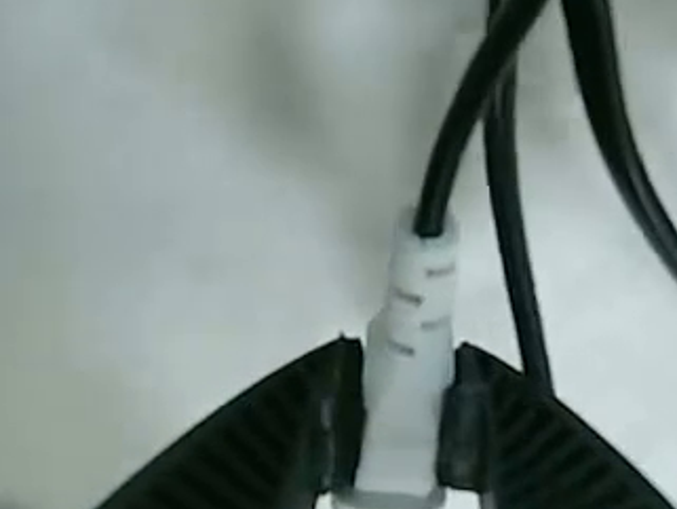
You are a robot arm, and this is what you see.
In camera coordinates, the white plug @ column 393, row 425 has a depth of 11.8 cm.
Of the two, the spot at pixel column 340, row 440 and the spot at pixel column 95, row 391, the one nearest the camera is the spot at pixel column 340, row 440.
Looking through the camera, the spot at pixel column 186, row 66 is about 12.8 cm away.
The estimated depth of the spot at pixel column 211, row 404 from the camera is 16.1 cm.
